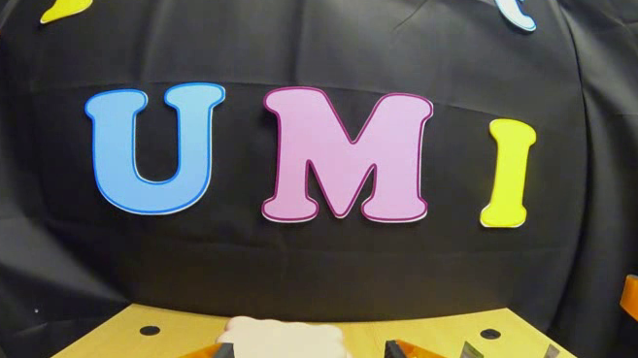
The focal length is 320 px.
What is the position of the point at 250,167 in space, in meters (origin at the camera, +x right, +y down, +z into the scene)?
(-0.144, -0.029, 0.637)

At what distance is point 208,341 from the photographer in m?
0.59

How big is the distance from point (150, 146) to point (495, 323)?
1017 millimetres

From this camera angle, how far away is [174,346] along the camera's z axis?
0.55 meters

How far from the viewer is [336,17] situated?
66.2cm

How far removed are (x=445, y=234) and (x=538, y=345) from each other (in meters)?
0.44

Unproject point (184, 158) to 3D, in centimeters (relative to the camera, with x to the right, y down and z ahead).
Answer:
(-28.2, -5.3, 61.3)

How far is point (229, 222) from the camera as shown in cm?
64.5

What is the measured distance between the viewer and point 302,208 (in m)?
0.64

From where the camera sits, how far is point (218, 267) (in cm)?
67.1

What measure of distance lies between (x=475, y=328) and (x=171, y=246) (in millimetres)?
816

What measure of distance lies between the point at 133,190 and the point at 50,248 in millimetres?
365

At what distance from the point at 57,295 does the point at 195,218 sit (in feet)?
1.75

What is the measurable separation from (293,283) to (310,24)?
2.286 ft

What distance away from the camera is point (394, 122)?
2.129 ft

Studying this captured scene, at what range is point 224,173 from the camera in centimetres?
63.3

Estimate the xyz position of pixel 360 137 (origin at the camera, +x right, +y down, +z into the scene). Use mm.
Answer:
(88, -100, 644)

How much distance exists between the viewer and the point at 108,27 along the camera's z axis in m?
0.59
